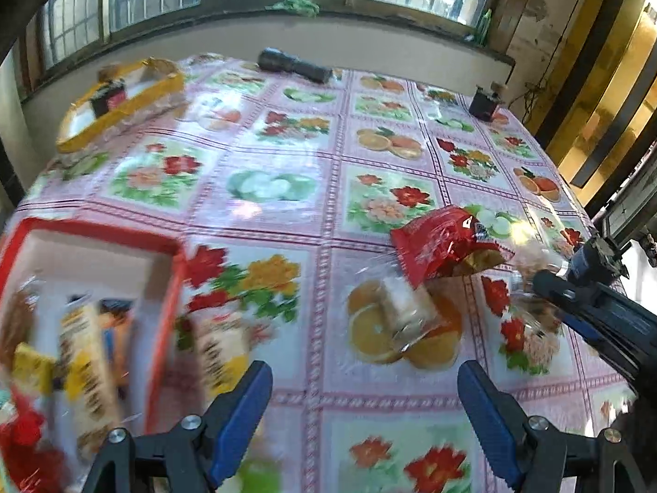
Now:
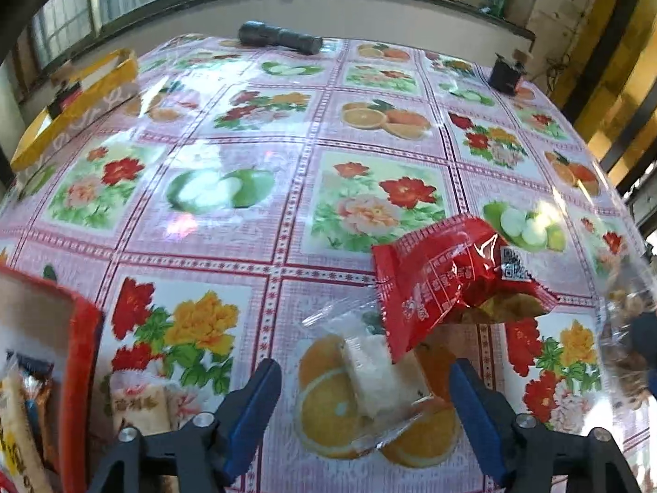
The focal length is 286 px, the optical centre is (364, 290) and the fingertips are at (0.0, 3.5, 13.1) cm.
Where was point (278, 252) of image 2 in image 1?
[325, 230]
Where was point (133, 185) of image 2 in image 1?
[194, 177]
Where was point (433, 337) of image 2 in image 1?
[434, 288]
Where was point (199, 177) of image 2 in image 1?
[253, 177]
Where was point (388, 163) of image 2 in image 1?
[395, 176]
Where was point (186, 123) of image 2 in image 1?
[231, 134]
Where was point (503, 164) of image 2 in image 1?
[479, 178]
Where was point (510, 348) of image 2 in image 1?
[487, 297]
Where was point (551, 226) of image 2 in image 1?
[515, 222]
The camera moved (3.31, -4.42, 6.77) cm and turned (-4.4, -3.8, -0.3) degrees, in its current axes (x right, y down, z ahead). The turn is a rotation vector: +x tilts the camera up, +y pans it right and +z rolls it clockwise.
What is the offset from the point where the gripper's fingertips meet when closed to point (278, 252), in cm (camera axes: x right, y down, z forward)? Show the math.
In image 1: (325, 230)
Lens distortion: small
Without the rotation = (325, 230) rotated by (4.4, 3.8, 0.3) degrees = (344, 207)
Parallax in x = 344 - 278 = 66 px
Pixels from centre = 344 - 364 = -20 px
Depth = (focal length * move right - pixels from centre * move ahead) / parallax = (286 * 3.31 - (-20) * 6.77) / 66 = (946.66 - (-135.4)) / 66 = 1082.06 / 66 = 16.4 cm
Right of the camera: about -5.1 cm
Down from the camera: about -2.3 cm
From the fingertips = (right, down, depth) - fingertips = (-5.1, -2.3, 16.4) - (0.0, 3.5, 13.1) = (-5.1, -5.8, 3.3) cm
Between the fingers? no
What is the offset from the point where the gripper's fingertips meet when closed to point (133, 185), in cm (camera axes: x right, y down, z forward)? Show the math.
In image 1: (194, 177)
Lens distortion: too large to triangulate
Estimated depth: about 15.8 cm
Right of the camera: about -18.0 cm
Down from the camera: about -8.3 cm
From the fingertips = (right, down, depth) - fingertips = (-18.0, -8.3, 15.8) - (0.0, 3.5, 13.1) = (-18.0, -11.8, 2.7) cm
Between the fingers? no
